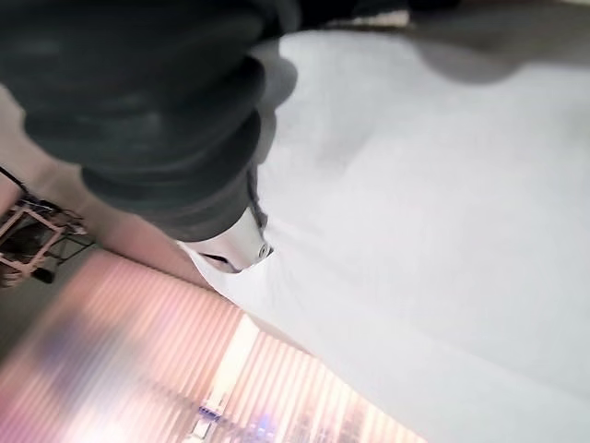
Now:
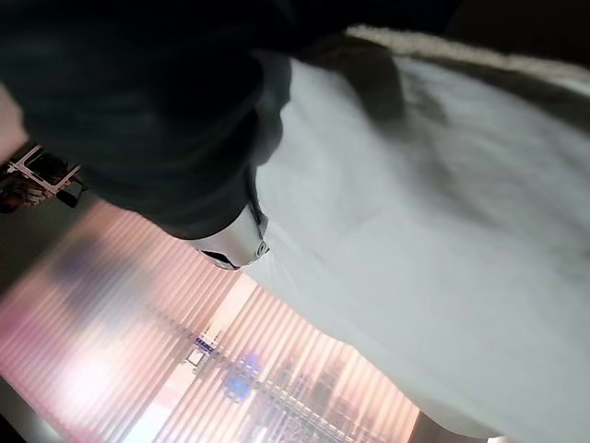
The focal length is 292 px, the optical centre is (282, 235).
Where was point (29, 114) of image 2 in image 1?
on the gripper
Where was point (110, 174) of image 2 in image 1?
on the gripper
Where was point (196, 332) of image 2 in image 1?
[198, 400]
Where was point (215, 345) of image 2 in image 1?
[221, 411]
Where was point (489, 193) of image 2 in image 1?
out of view
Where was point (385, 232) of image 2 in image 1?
out of view
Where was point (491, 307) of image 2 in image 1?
out of view
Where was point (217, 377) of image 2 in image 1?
out of view
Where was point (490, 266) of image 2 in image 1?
out of view
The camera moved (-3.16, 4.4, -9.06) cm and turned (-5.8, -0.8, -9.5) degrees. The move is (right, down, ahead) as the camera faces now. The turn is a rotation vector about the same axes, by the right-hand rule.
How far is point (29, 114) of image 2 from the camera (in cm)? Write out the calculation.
Match in image 1: it moves with the camera, so can't triangulate
Depth ≈ 7.9 cm
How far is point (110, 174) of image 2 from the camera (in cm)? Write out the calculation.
Match in image 1: it moves with the camera, so can't triangulate
Depth ≈ 9.3 cm
